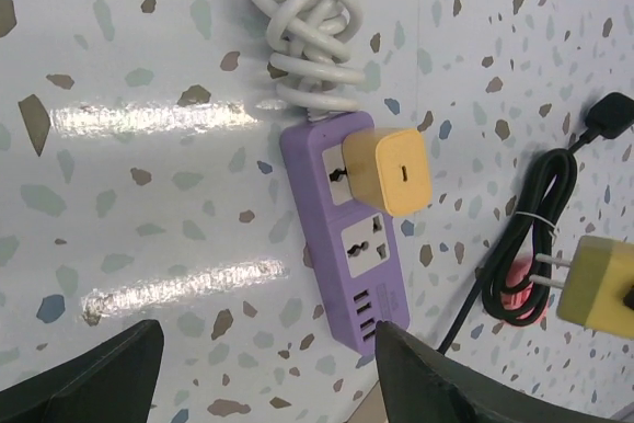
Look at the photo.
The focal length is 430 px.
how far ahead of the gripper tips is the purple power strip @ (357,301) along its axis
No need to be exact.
8 cm

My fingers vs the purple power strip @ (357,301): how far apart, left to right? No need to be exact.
5 cm to the right

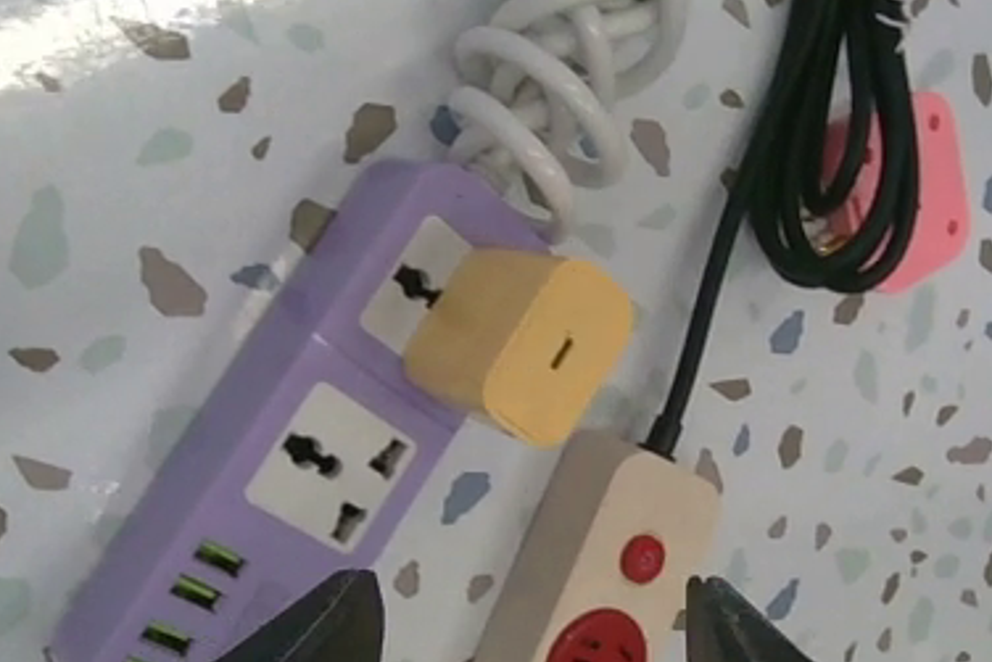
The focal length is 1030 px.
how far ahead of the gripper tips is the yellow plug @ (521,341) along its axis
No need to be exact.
8 cm

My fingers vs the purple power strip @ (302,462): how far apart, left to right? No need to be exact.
6 cm to the left

